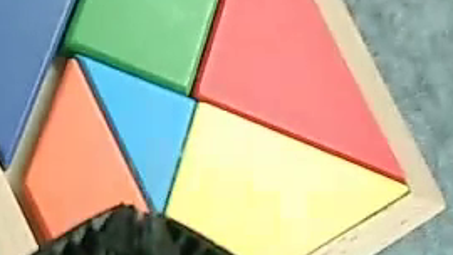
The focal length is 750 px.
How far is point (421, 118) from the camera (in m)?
0.237
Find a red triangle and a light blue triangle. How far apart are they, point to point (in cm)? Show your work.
Red triangle: pixel (286, 47), depth ≈ 21.4 cm
Light blue triangle: pixel (141, 123), depth ≈ 19.2 cm
Gap across the image ≈ 4.4 cm
Depth gap = 21.4 - 19.2 = 2.2 cm
Straight-line distance = √(gap across the image² + depth gap²) = √(4.4² + 2.2²) = 4.9 cm
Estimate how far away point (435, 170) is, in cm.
23.4
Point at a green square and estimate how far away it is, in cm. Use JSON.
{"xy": [145, 9], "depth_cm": 20.1}
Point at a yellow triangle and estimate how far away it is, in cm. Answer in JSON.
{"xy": [274, 183], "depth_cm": 20.2}
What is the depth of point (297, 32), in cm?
21.7
